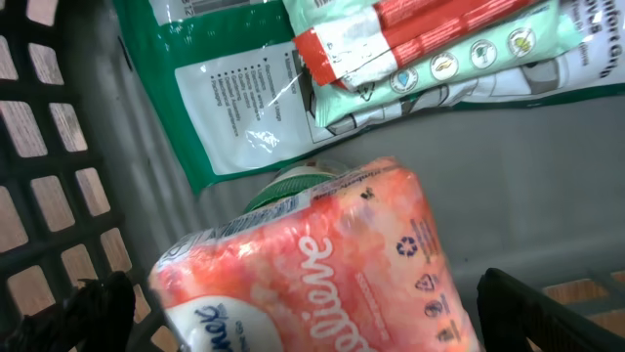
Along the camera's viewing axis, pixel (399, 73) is 141 millimetres out.
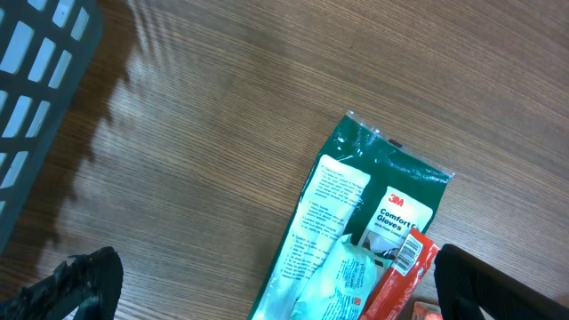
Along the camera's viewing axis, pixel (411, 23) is 293 millimetres out.
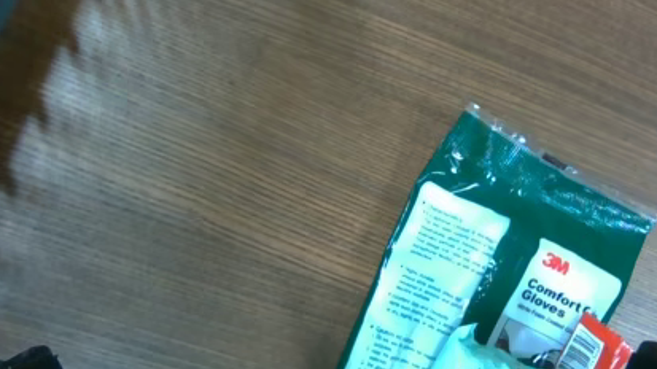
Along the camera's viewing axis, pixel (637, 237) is 281 millimetres out.
